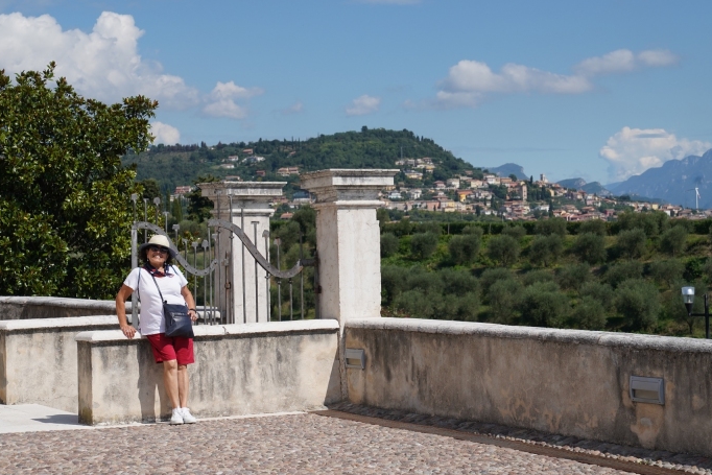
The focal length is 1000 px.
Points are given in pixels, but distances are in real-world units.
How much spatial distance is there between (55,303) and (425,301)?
172ft

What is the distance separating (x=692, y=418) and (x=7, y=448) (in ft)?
14.2

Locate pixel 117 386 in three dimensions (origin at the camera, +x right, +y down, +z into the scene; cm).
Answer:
(-184, 115, 768)

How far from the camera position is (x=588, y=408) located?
6.78 m

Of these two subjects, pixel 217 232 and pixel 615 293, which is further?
pixel 615 293

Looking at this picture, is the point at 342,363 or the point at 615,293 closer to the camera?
the point at 342,363

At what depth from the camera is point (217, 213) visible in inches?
398

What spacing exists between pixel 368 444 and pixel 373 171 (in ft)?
8.67

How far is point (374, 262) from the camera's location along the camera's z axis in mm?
8715

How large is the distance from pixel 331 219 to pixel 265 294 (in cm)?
122

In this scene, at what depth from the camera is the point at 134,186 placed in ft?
55.3

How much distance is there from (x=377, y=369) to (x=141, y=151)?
960cm

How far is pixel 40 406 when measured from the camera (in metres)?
8.87

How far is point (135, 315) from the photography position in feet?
28.0

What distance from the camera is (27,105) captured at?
16600 mm

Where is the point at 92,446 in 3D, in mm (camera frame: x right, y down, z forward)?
(-1748, 1385, 6613)

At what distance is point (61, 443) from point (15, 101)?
11.0m

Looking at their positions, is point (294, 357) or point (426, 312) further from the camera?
point (426, 312)

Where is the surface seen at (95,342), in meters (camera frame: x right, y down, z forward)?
(-1.98, 0.80, 7.57)

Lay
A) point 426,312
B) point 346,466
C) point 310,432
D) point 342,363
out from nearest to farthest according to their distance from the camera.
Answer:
point 346,466, point 310,432, point 342,363, point 426,312

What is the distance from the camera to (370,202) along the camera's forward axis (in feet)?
28.5

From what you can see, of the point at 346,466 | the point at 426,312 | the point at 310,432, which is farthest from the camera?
the point at 426,312

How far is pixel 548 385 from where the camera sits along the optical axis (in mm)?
7058
